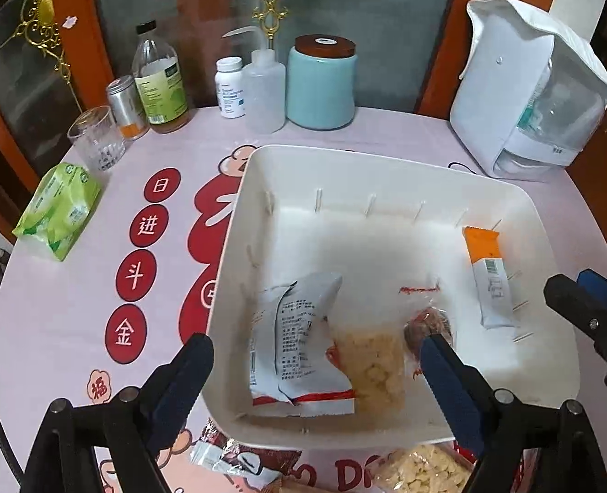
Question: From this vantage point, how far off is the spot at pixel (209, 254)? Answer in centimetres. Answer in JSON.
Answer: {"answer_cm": 28.5}

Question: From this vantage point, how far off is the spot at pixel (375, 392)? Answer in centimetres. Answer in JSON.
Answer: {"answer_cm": 19.5}

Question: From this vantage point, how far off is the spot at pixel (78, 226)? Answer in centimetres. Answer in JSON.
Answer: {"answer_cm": 28.6}

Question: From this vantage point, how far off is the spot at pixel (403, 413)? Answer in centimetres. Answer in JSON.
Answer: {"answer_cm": 20.4}

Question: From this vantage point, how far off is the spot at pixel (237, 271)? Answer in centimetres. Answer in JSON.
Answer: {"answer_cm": 21.0}

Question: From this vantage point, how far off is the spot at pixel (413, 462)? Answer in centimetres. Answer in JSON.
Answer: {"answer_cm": 16.1}

